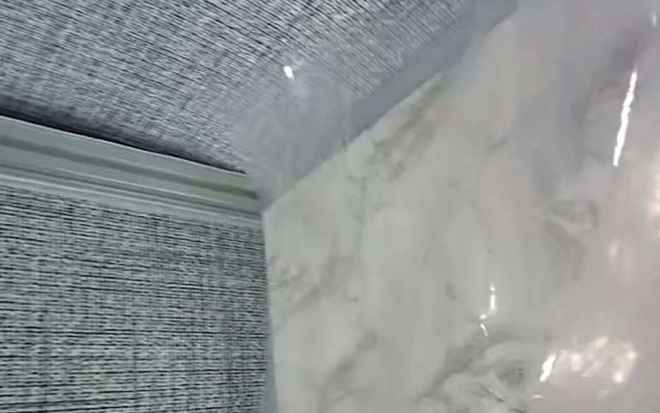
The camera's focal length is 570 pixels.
What's the camera's distance to point <498, 307> (centimeters)? Round it. Answer in a sentence. Answer: Point <498, 307> sits about 32 cm away.
Find the depth of point <545, 206>. Measure in centimeters. Round it. Answer in a sentence. Answer: The camera is 31 cm from point <545, 206>.
What's the camera depth reading for point <593, 68> (centimeters)? Round it. Tell me briefly. Answer: About 30 cm from the camera.
Does the camera see point <607, 130> at a greater distance than point <145, 162>? Answer: nope
Is point <433, 88> further away from the camera than point <508, 382>? Answer: yep
What is the true 3D distance from point <498, 307> to point <545, 206> (centimeters)? Round it. Answer in a sentence. Answer: It's about 6 cm.
